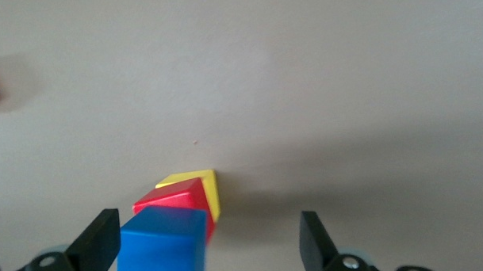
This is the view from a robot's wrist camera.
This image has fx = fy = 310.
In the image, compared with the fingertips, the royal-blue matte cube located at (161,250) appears lower.
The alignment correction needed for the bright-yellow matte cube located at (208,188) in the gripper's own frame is 1 centimetre to the left and 3 centimetres down.
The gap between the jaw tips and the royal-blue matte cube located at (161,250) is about 4 centimetres.
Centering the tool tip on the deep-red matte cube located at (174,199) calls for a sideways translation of 3 centimetres to the left.
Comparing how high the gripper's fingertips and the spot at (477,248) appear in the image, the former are higher.
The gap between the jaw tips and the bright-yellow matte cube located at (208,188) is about 13 centimetres.
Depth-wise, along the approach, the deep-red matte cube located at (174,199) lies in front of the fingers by 7 centimetres.
